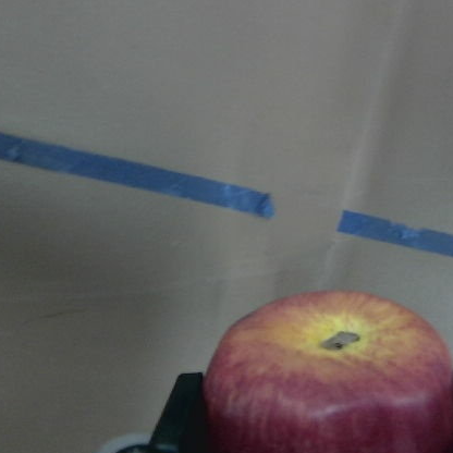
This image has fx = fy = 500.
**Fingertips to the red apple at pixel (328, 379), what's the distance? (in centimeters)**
Roughly 4.5 cm.

